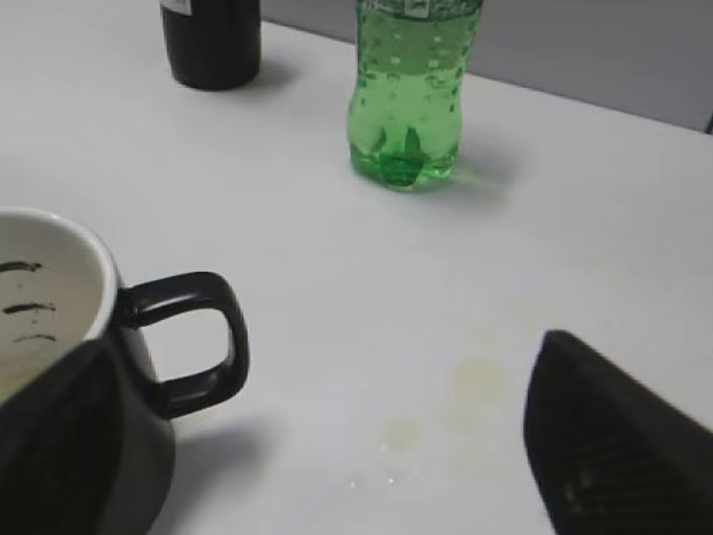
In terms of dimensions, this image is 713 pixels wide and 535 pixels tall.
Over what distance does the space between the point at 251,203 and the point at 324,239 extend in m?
0.045

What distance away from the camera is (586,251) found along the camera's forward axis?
32.6cm

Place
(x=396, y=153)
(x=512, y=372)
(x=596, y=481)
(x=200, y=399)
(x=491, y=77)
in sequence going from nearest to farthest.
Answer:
(x=596, y=481)
(x=200, y=399)
(x=512, y=372)
(x=396, y=153)
(x=491, y=77)

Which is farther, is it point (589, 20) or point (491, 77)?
point (491, 77)

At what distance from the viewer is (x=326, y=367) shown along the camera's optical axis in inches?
10.59

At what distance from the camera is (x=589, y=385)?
10.1 centimetres

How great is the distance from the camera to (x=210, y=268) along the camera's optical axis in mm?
306

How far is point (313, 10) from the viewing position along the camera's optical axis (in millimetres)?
469

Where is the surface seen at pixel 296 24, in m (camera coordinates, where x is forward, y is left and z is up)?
(0.483, 0.042, 0.170)

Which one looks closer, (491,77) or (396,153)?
(396,153)

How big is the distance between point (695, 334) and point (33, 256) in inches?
9.94

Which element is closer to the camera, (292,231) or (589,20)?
(292,231)

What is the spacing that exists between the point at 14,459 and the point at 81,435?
0.064 ft

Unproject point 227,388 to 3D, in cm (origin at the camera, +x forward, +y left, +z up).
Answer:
(21.5, 4.0, -3.8)

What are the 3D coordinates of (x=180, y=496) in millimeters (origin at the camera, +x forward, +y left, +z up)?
(229, 58, -75)

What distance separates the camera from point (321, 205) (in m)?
0.340

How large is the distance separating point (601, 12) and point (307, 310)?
0.252 meters

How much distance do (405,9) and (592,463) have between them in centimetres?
23.4

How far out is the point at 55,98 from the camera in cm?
40.0

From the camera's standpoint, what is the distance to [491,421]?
256mm

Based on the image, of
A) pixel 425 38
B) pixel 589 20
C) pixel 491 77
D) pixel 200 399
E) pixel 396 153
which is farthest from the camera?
pixel 491 77

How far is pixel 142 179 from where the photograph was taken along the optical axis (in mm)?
349

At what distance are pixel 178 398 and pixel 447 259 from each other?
0.484ft
